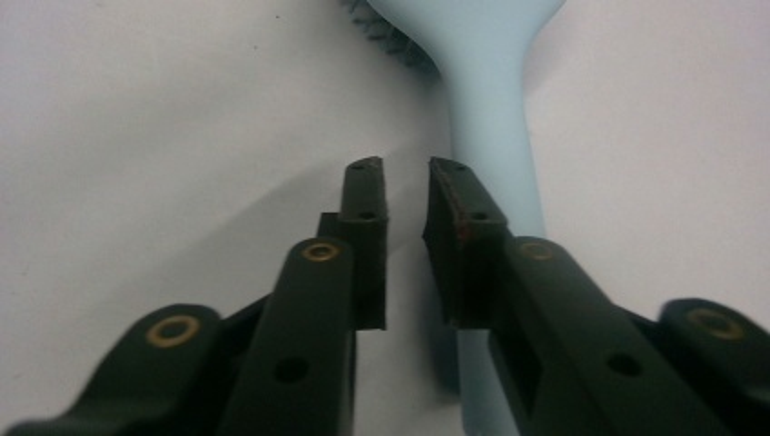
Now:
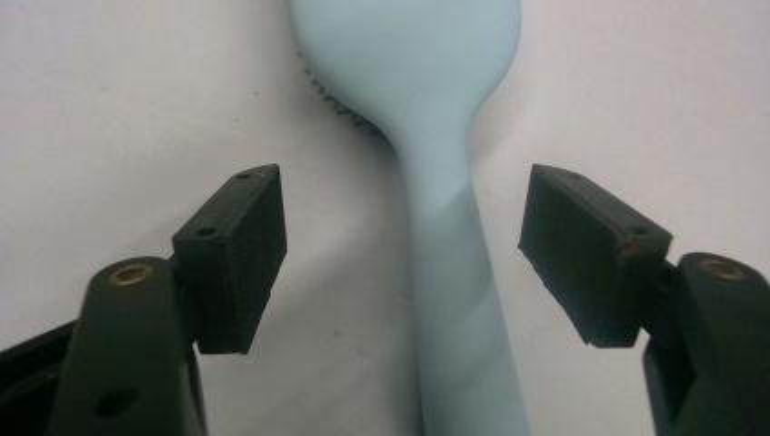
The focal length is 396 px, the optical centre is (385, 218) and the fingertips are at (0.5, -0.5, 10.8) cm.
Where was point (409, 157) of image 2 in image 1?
[461, 93]
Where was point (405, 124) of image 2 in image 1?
[459, 51]
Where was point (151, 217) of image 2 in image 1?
[168, 157]
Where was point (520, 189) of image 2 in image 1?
[561, 131]
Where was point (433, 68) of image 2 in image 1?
out of view
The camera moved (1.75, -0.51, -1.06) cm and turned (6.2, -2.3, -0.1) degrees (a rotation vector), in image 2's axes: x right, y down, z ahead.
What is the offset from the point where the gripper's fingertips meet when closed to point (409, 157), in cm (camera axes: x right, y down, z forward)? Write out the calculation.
In image 1: (461, 93)
Lens distortion: small
Corrected for the turn = (461, 93) rotated by (-6.2, 2.3, 0.1) degrees = (475, 138)
Shift in x = 475 - 409 = 66 px
Pixels from centre = 475 - 385 = 90 px
Depth = (focal length * move right - pixels from centre * move ahead) / shift = (396 * 1.75 - 90 * (-1.06)) / 66 = (693 - (-95.4)) / 66 = 788.4 / 66 = 11.9 cm
Right of the camera = (x - centre x) * depth / focal length = (409 - 385) * 11.9 / 396 = 0.7 cm
Down from the camera = (y - centre y) * depth / focal length = (157 - 218) * 11.9 / 396 = -1.8 cm
From the fingertips = (right, down, depth) - fingertips = (0.7, -1.8, 11.9) - (0.5, -0.5, 10.8) = (0.2, -1.3, 1.1) cm
Between the fingers? maybe
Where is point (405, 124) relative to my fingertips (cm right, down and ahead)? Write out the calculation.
In image 1: (459, 51)
Lens distortion: small
Corrected for the turn = (459, 51) rotated by (-6.2, 2.3, 0.1) degrees = (473, 98)
Shift in x = 473 - 405 = 68 px
Pixels from centre = 473 - 385 = 88 px
Depth = (focal length * move right - pixels from centre * move ahead) / shift = (396 * 1.75 - 88 * (-1.06)) / 68 = (693 - (-93.28)) / 68 = 786.28 / 68 = 11.6 cm
Right of the camera = (x - centre x) * depth / focal length = (405 - 385) * 11.6 / 396 = 0.6 cm
Down from the camera = (y - centre y) * depth / focal length = (124 - 218) * 11.6 / 396 = -2.8 cm
From the fingertips = (right, down, depth) - fingertips = (0.6, -2.8, 11.6) - (0.5, -0.5, 10.8) = (0.1, -2.3, 0.8) cm
Between the fingers? no
